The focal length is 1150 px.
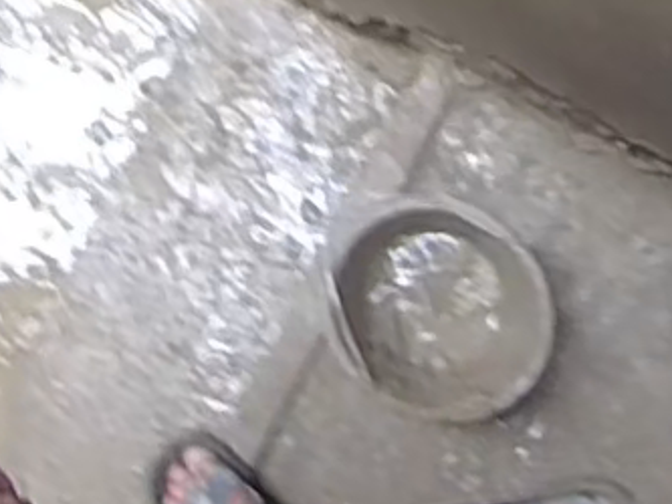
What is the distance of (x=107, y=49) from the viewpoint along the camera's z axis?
171.4 centimetres

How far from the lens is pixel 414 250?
55.31 inches

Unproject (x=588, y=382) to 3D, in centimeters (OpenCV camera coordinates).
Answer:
(32.1, 16.5, 144.2)

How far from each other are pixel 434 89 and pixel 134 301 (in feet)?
1.629

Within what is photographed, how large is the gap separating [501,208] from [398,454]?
1.103 ft

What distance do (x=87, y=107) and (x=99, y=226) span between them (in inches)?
8.75

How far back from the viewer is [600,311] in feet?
4.727

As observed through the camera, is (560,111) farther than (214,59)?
No

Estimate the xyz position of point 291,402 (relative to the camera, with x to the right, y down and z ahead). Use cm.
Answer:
(-5.5, 18.7, 143.4)

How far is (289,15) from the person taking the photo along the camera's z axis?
1.568m

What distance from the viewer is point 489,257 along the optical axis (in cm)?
138.7

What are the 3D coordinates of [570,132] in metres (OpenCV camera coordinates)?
(0.290, -0.149, 1.420)

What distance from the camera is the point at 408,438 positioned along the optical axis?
1440 mm

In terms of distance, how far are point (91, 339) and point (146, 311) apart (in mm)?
82

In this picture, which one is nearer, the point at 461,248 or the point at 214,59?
the point at 461,248

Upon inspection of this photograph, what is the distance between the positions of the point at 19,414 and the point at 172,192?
367 mm

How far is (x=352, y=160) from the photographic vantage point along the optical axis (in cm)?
156.8

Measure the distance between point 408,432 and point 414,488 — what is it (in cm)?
7.6

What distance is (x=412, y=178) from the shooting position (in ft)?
4.639

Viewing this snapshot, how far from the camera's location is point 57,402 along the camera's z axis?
1582mm
